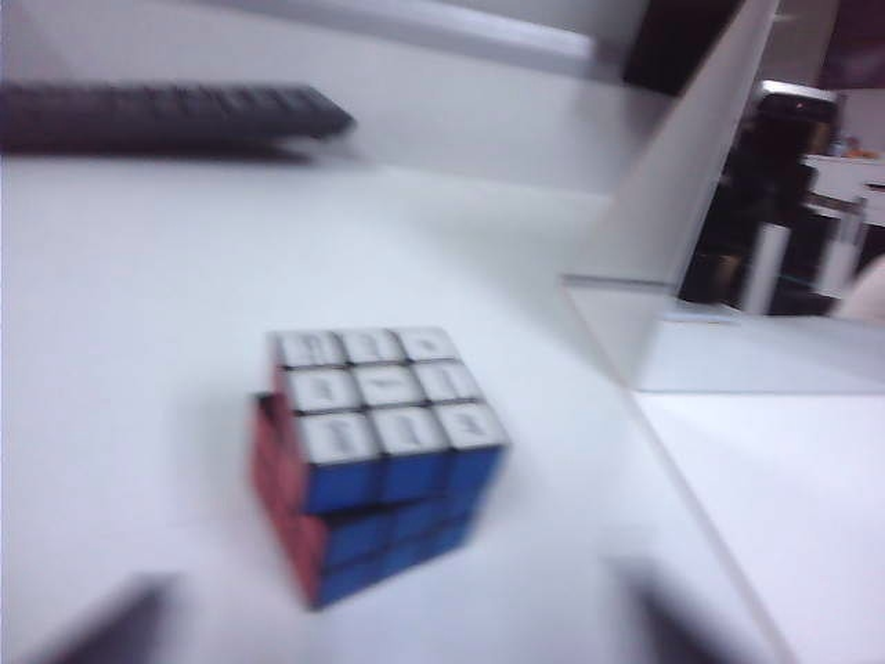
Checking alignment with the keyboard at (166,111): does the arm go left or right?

Left.

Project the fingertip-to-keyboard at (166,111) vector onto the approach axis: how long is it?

Approx. 35.3 centimetres.

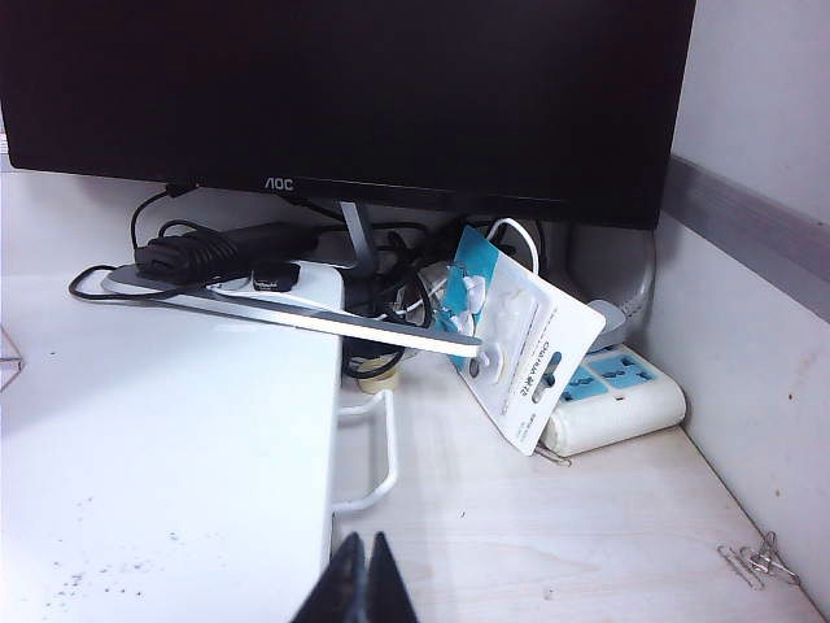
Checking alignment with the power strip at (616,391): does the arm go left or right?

Right.

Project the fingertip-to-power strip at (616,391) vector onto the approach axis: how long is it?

Approx. 24.6 centimetres.

